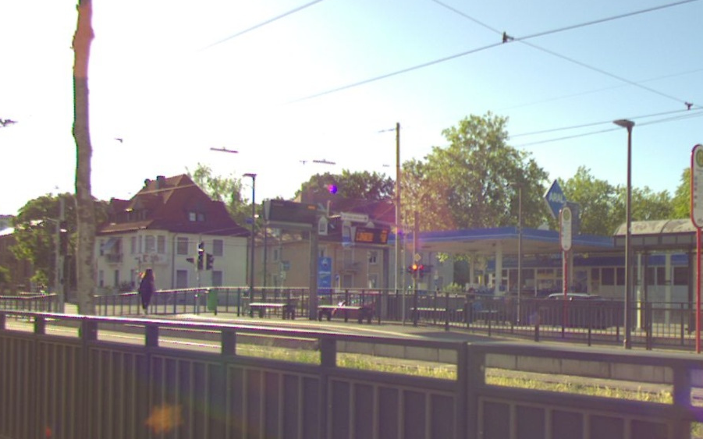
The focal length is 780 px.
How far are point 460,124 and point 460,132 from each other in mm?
2775

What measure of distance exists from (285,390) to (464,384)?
292 centimetres

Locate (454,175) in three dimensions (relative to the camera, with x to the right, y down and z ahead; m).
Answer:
(9.32, -3.78, 67.95)

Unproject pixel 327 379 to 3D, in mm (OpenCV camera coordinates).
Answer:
(-341, 2594, 13004)

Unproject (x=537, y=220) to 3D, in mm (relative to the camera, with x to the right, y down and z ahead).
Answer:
(18369, 83, 74524)

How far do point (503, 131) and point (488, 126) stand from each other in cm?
303

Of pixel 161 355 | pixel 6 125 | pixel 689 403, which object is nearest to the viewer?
pixel 689 403

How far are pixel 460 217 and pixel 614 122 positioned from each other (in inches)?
2107

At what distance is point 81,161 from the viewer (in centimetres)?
559

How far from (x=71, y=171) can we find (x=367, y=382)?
756 cm

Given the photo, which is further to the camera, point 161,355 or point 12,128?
point 12,128

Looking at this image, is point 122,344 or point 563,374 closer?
point 563,374

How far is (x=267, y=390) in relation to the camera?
11636 mm

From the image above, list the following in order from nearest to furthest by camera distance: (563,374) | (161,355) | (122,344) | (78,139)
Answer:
(78,139), (563,374), (161,355), (122,344)

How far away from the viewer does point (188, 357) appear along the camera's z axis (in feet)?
58.6

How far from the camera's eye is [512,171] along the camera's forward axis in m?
71.9

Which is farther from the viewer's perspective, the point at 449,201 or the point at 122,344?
the point at 449,201

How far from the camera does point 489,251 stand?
2232 inches

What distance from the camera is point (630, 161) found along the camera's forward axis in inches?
611

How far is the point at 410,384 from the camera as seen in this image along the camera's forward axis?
11.5 metres

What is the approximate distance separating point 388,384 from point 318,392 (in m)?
1.34

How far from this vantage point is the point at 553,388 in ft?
38.9

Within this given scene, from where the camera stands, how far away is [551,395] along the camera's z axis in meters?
11.1
